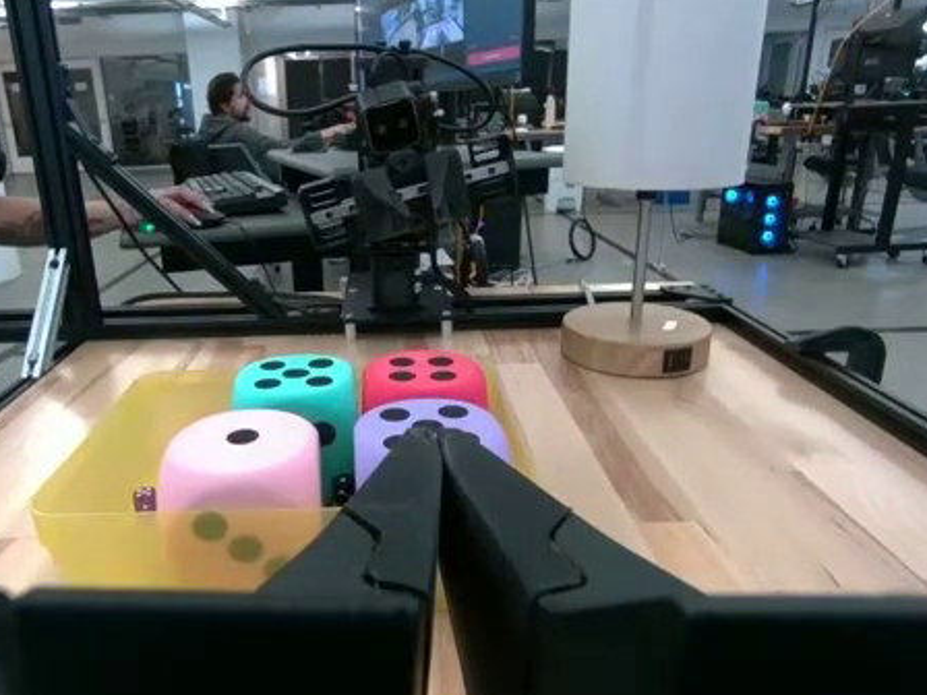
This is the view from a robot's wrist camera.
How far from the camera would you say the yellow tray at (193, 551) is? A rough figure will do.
33 cm.
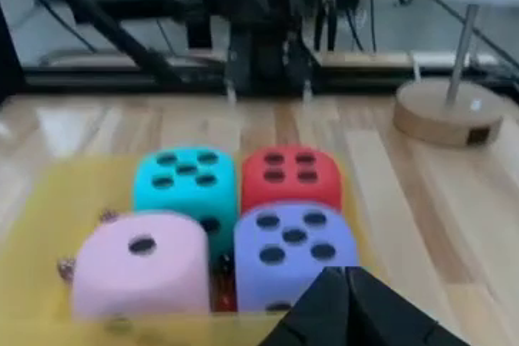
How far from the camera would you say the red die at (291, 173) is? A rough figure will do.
37 cm.
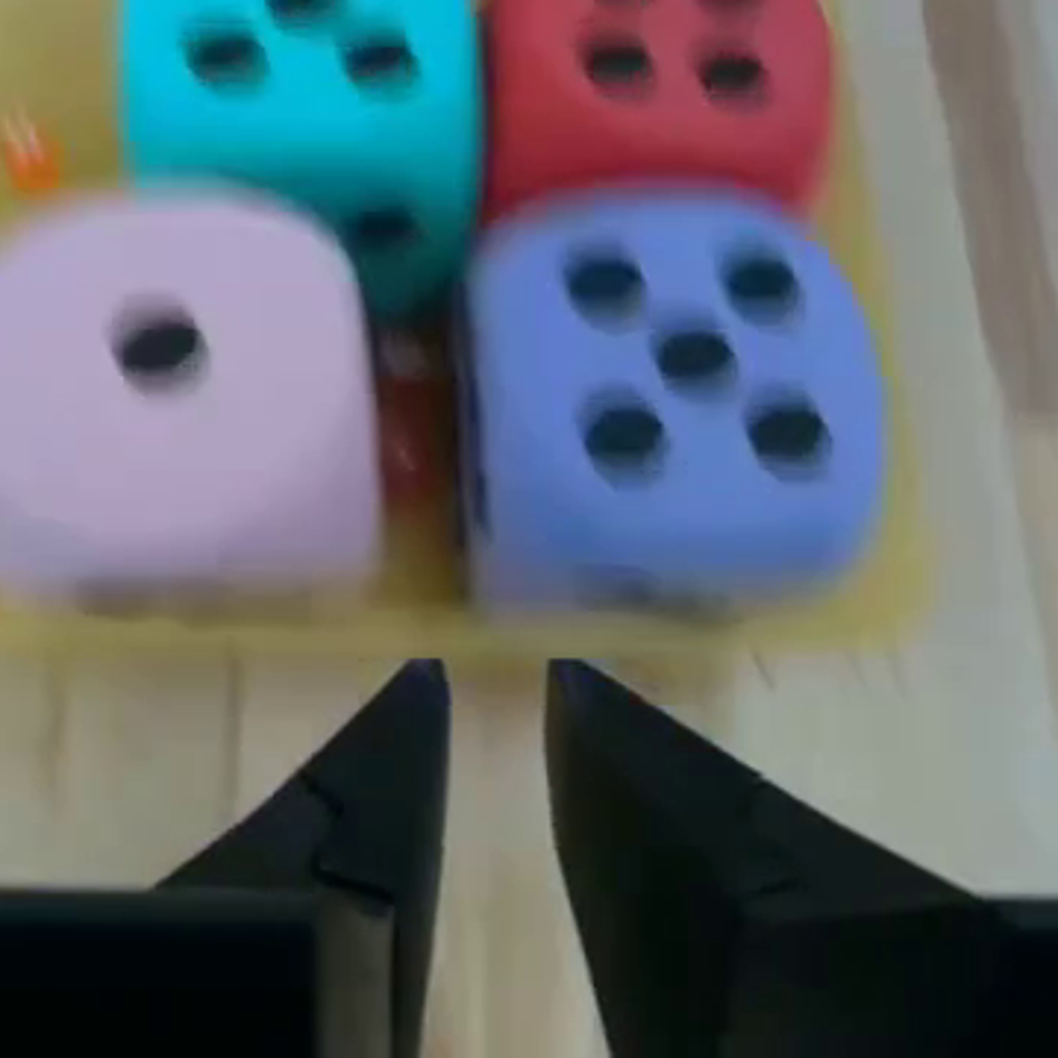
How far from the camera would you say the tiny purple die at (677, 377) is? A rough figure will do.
19 cm.
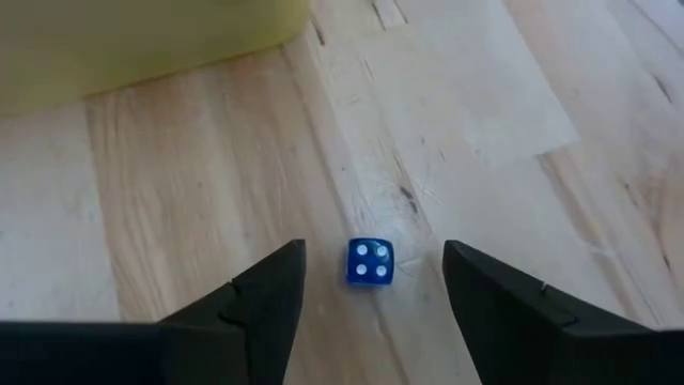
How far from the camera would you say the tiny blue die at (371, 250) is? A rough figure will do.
11 cm.
